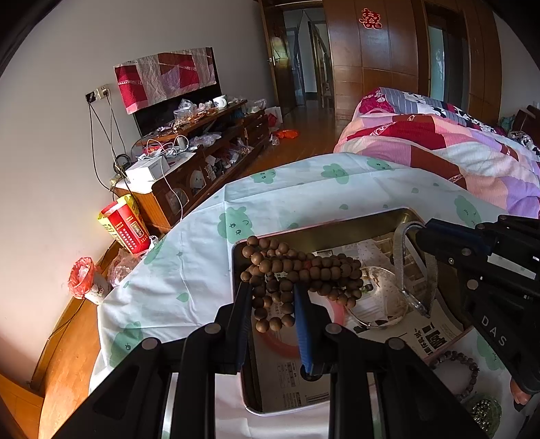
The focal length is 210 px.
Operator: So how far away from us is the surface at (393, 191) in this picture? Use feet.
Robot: 0.9
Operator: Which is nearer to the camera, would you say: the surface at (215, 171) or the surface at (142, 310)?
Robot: surface at (142, 310)
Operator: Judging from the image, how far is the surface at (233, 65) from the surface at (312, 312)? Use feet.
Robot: 8.0
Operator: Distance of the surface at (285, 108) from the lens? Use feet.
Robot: 10.0
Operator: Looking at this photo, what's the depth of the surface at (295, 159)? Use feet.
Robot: 5.8
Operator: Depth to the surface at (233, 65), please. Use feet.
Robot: 5.9
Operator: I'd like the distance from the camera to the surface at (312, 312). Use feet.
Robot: 0.3
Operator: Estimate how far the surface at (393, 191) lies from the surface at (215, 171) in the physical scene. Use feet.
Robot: 4.4
